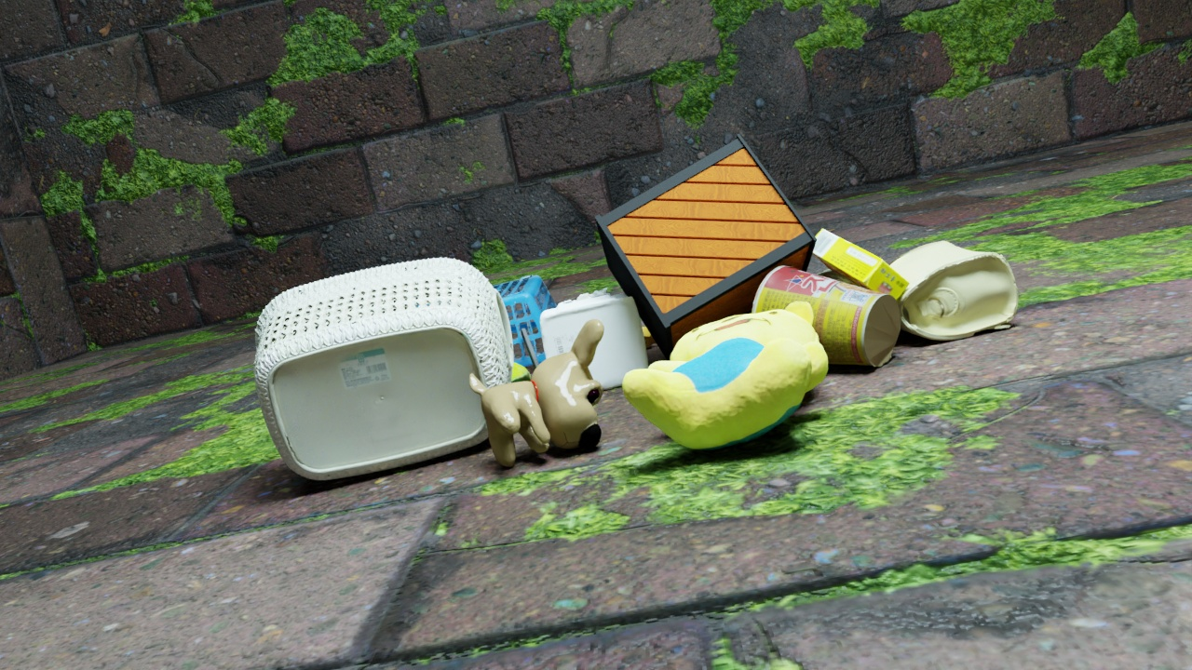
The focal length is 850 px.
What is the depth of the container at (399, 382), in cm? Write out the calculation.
Endpoints: (254, 366), (512, 366)
Actual size ≈ 24.5 cm
Size in the image = 512 - 254 = 258 px
Distance = focal length × actual size / size in the image = 850 × 24.5 / 258 = 80.7 cm
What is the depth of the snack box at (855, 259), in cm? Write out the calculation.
Endpoints: (815, 243), (905, 291)
Actual size ≈ 10.4 cm
Size in the image = √((905 - 815)² + (291 - 243)²) = 102 px
Distance = focal length × actual size / size in the image = 850 × 10.4 / 102 = 86.7 cm
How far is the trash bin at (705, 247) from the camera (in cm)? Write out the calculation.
Endpoints: (623, 292), (786, 198)
Actual size ≈ 20.1 cm
Size in the image = √((786 - 623)² + (292 - 198)²) = 188 px
Distance = focal length × actual size / size in the image = 850 × 20.1 / 188 = 90.9 cm
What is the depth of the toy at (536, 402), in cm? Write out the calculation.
Endpoints: (469, 381), (603, 335)
Actual size ≈ 12.2 cm
Size in the image = √((603 - 469)² + (381 - 335)²) = 142 px
Distance = focal length × actual size / size in the image = 850 × 12.2 / 142 = 73.0 cm
